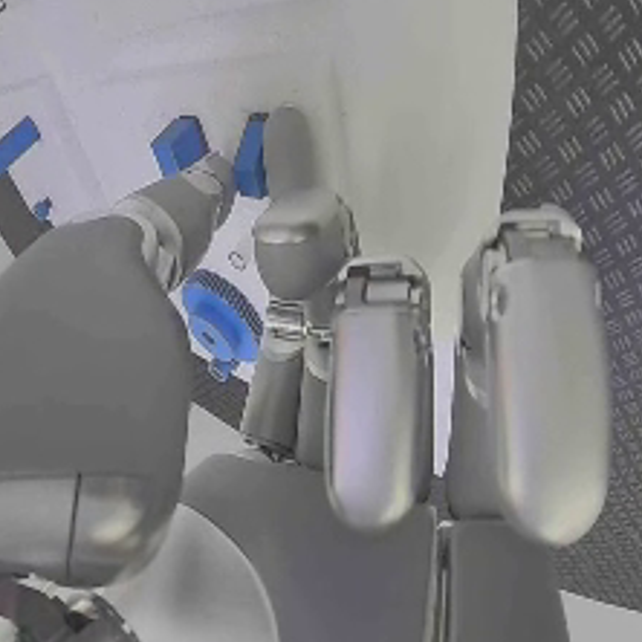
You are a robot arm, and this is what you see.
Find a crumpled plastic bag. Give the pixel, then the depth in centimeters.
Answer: The camera can't see the crumpled plastic bag from here.
Less than 6 cm from the camera: is that where the spot at (183,79) is? Yes or no?
Answer: no
Give a pixel on a small blue peg, and its distance along the optical axis in centimeters.
Answer: (186,143), 13.0 cm
Checking: how far is the spot at (406,111) from my camera right now?
Answer: Approximately 10.6 cm.
